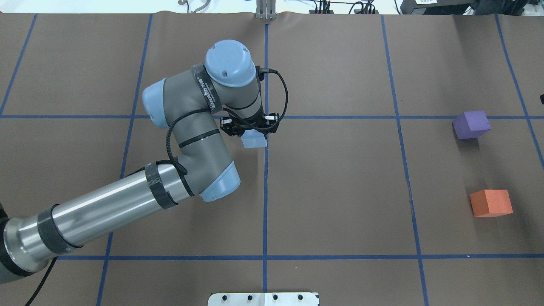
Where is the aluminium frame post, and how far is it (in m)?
(265, 9), 0.992 m
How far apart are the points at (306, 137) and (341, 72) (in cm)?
25.9
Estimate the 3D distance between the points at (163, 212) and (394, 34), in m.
0.934
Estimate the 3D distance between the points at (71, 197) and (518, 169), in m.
1.250
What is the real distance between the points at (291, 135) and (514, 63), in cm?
78.7
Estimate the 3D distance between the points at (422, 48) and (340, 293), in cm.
81.0
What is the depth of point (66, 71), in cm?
94.5
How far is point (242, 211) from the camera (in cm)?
79.7
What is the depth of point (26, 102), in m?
0.900
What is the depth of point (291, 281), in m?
0.738
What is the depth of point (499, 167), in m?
0.853
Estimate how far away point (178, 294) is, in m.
0.724
